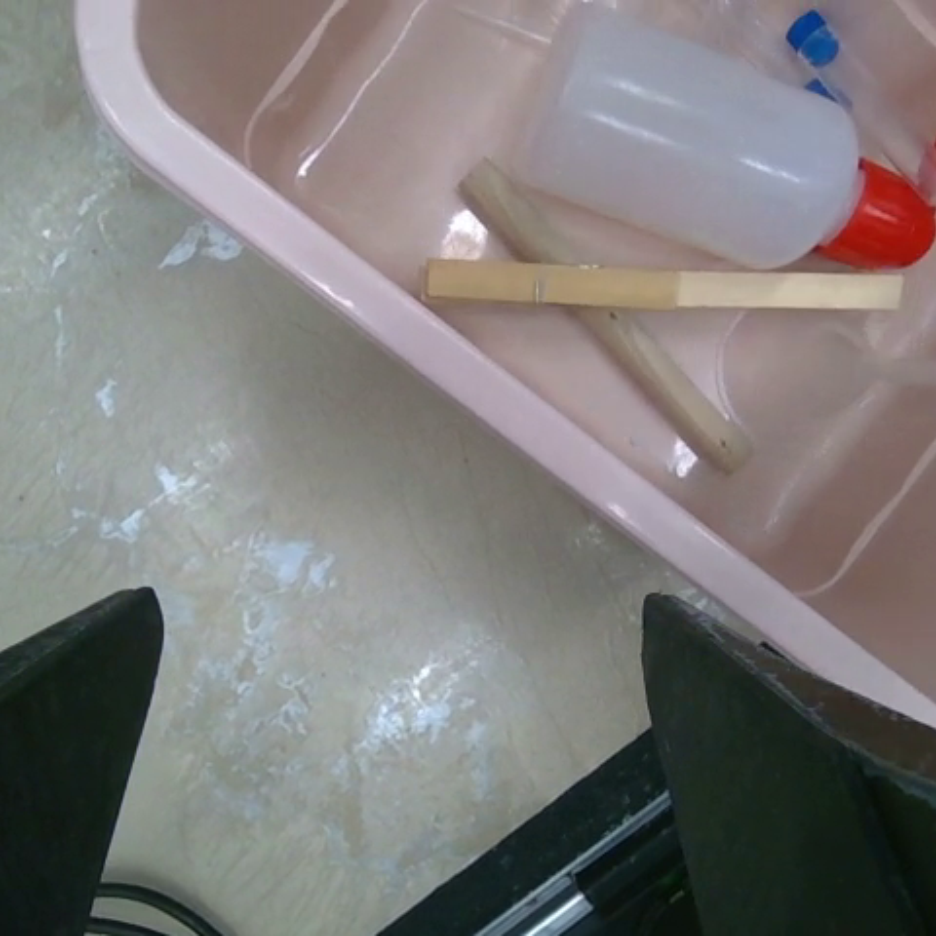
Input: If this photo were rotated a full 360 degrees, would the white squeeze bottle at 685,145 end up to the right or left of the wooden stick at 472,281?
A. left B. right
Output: B. right
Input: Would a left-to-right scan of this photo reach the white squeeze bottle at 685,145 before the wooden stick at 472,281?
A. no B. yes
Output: A. no
